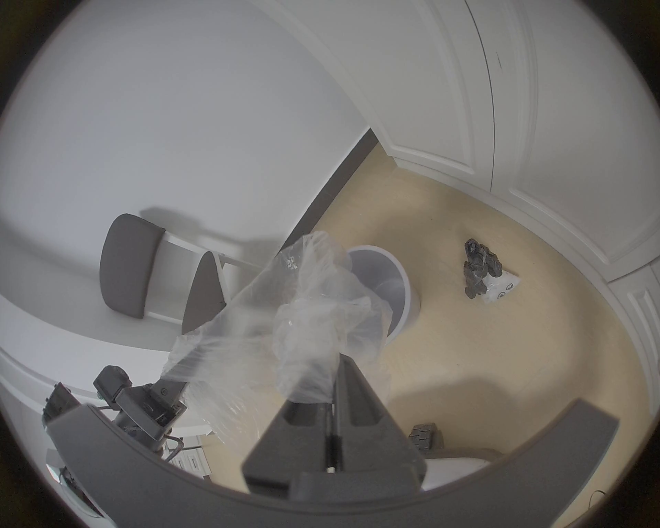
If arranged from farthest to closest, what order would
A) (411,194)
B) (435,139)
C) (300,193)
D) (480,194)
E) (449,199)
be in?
(300,193) → (411,194) → (449,199) → (480,194) → (435,139)

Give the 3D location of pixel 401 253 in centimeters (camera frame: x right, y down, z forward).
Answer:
(24.4, -3.8, 57.2)

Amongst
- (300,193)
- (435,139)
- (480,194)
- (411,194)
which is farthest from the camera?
(300,193)

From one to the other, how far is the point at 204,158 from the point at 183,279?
0.52 m

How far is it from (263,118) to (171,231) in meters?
0.54

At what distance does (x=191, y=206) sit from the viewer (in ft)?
1.75

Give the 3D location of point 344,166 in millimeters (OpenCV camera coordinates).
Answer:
(71, -467, 775)

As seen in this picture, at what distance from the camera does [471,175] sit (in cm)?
35.9

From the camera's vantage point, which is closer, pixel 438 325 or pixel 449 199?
pixel 438 325

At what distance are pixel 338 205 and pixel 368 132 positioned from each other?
1.278ft

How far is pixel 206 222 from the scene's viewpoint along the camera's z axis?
597 millimetres

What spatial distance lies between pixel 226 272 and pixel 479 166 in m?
1.00

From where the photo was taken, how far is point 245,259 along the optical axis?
79.6cm

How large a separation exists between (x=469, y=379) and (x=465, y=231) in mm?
424

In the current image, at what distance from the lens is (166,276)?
597mm

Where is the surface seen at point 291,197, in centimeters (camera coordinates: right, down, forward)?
(-16.7, -29.6, 74.2)

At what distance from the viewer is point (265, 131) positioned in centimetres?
51.9

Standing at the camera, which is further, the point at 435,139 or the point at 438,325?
the point at 438,325

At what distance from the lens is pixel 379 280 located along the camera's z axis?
1.775ft

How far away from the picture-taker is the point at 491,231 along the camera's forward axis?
404mm

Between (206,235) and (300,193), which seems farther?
(300,193)

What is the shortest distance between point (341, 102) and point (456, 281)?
2.602 ft

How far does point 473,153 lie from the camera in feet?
0.95
